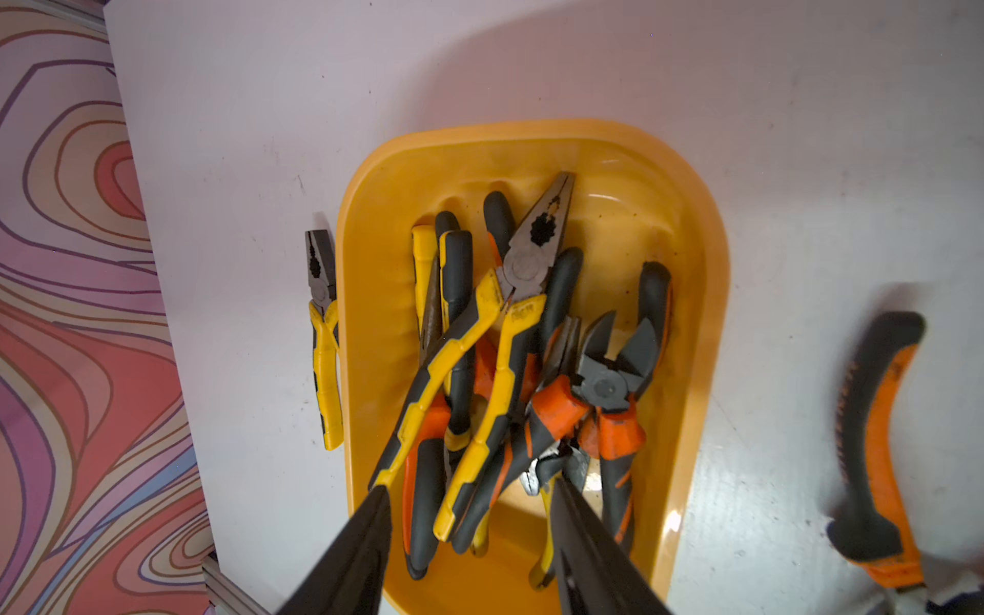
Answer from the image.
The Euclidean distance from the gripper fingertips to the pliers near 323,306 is 9.0 inches.
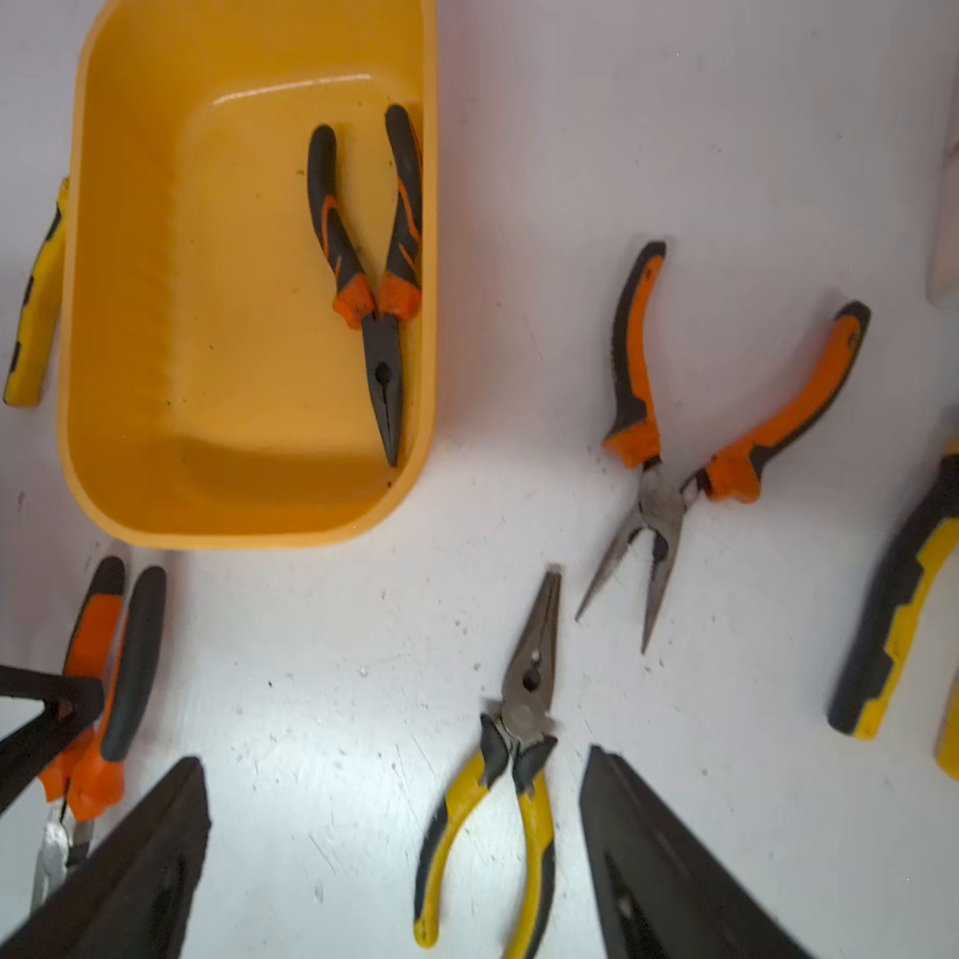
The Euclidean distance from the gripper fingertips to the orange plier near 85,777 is 9.4 inches.
